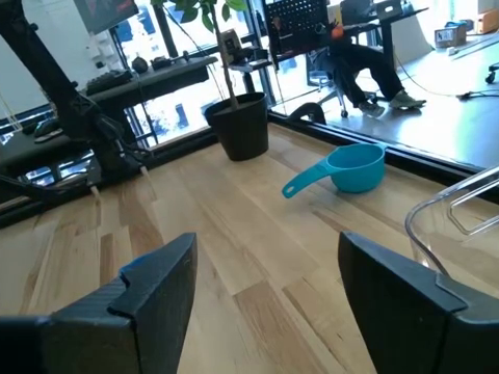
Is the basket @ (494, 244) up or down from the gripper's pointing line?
down

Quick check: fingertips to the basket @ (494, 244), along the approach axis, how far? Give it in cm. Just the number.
16.2

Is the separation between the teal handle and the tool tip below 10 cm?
No.

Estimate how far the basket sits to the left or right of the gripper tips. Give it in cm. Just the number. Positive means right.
21.3

